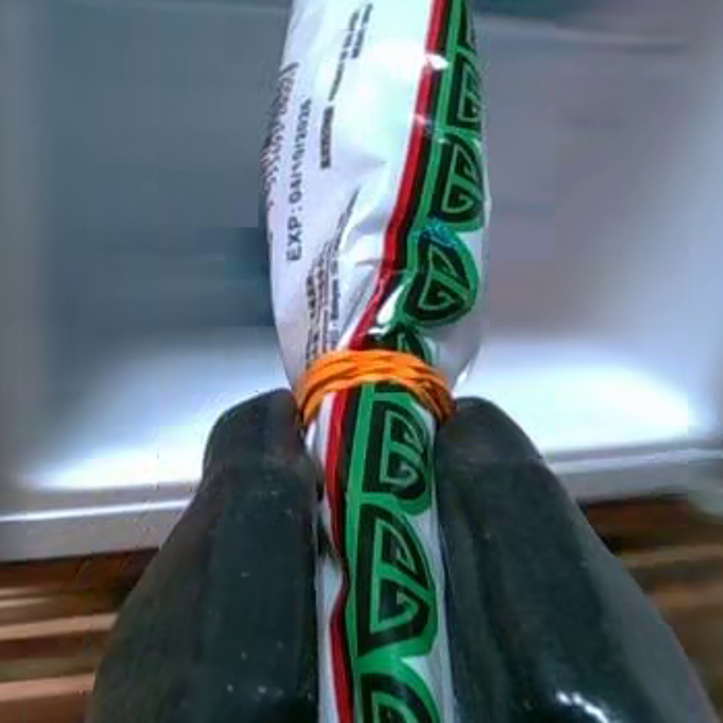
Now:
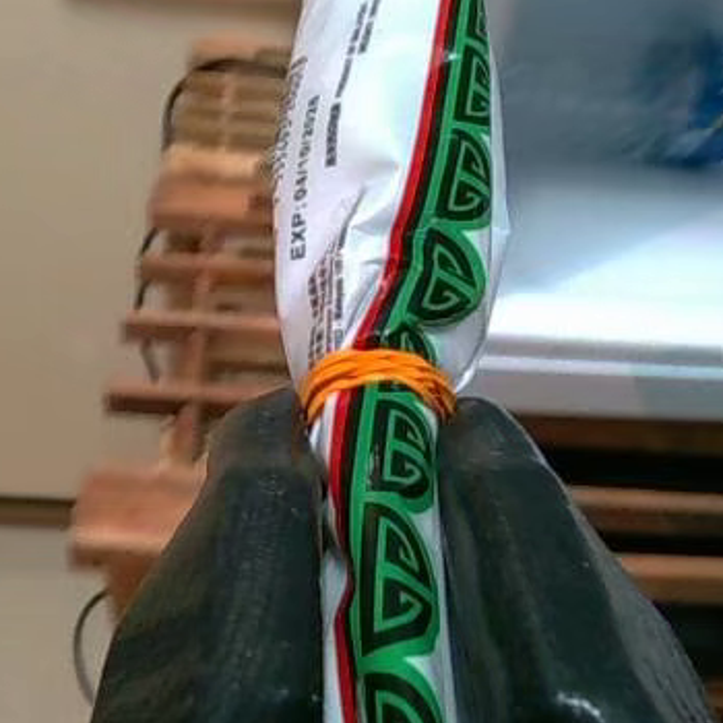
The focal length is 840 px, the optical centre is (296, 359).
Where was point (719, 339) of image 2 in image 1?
hidden
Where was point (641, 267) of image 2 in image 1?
hidden
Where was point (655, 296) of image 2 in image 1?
hidden
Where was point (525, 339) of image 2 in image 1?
hidden
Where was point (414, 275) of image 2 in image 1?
moved
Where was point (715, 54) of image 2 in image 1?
hidden
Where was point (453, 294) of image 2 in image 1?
on the gripper
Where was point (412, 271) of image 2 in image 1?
moved
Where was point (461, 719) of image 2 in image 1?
on the gripper
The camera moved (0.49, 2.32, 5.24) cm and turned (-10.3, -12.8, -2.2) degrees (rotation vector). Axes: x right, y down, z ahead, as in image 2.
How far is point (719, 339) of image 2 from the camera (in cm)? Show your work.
In image 1: hidden, so can't triangulate
Depth by eye ≈ 32.9 cm
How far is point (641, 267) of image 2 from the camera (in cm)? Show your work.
In image 1: hidden, so can't triangulate
Depth by eye ≈ 35.5 cm
